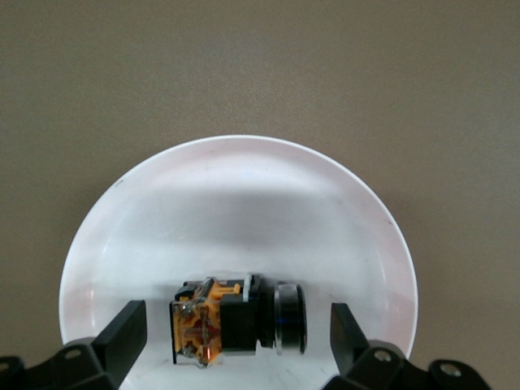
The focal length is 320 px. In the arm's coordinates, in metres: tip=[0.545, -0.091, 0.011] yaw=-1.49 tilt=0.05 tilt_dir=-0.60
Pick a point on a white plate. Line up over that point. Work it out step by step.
White plate: pixel (228, 206)
Going straight down, the gripper lands at: (241, 310)
Offset right in the picture ≈ -0.007 m
Offset up in the picture ≈ 0.053 m
Picture right, in the arm's axes = (cos(yaw), sin(yaw)) = (cos(-1.49), sin(-1.49)) = (0.081, -0.997)
Picture up, in the arm's axes = (-sin(yaw), cos(yaw)) = (0.997, 0.081)
Move = offset right * picture right + offset up * picture up = -0.007 * (0.081, -0.997) + 0.053 * (0.997, 0.081) = (0.052, 0.011) m
Target = tip + move = (0.545, -0.091) + (0.052, 0.011) = (0.597, -0.080) m
Distance to move = sqrt(0.052^2 + 0.011^2) = 0.053 m
Lined up before the move (within 0.02 m)? 0.053 >= 0.02, so no
